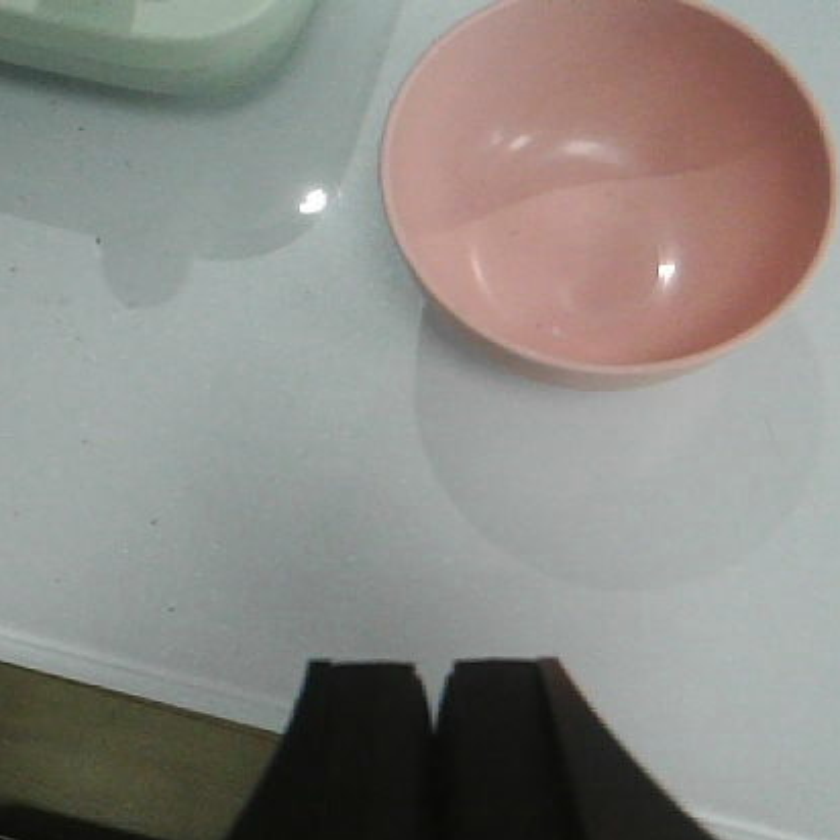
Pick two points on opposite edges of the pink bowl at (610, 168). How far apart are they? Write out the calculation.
Real size ≈ 13.1 cm
Opposite edges: (384, 190), (832, 190)
Apparent size = 832 - 384 = 448 px
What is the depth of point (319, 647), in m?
0.313
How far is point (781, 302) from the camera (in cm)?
27.9
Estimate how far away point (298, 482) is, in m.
0.330
